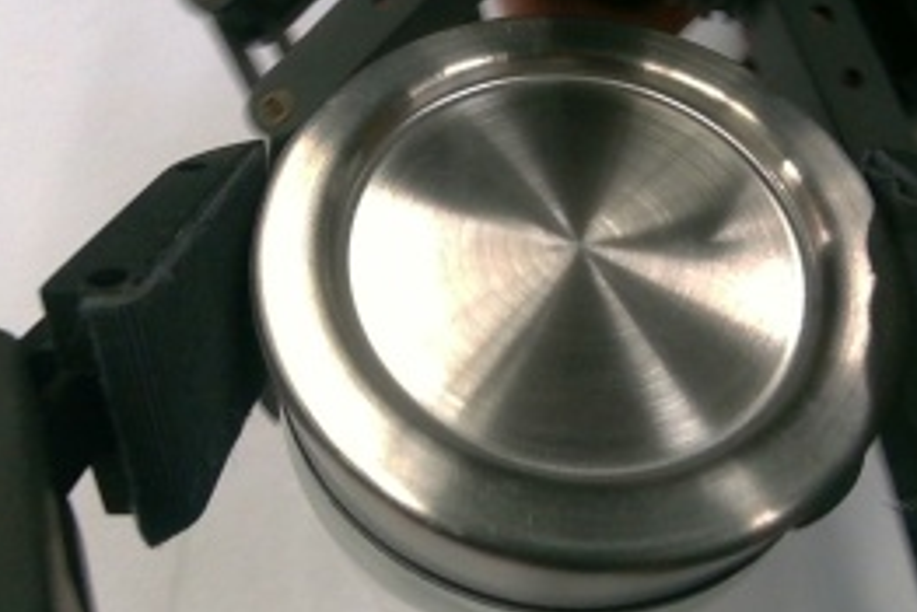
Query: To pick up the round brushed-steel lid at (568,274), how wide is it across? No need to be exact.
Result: 64 millimeters
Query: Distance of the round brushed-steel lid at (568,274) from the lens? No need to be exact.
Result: 83 millimeters
